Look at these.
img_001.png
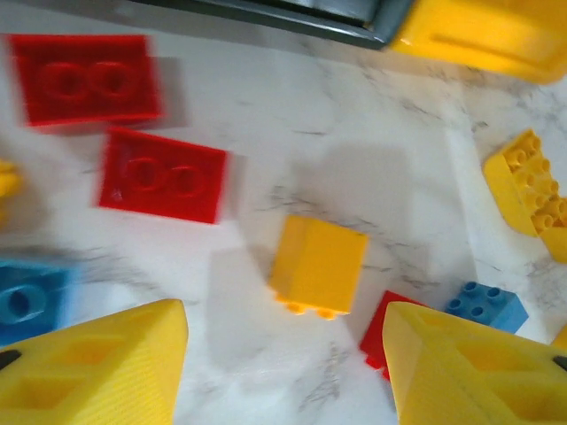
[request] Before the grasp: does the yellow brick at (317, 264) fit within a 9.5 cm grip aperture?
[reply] Yep.
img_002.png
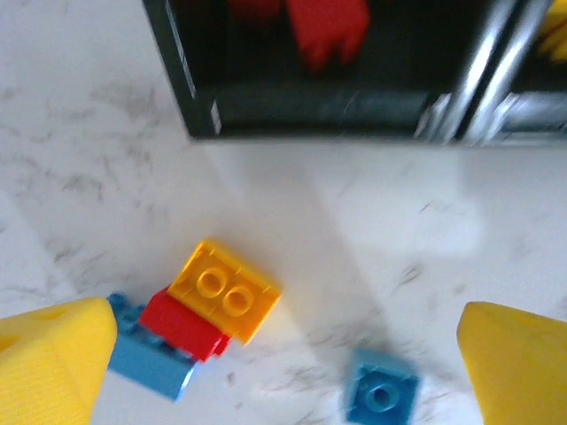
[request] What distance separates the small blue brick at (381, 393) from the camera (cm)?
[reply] 17.1 cm.
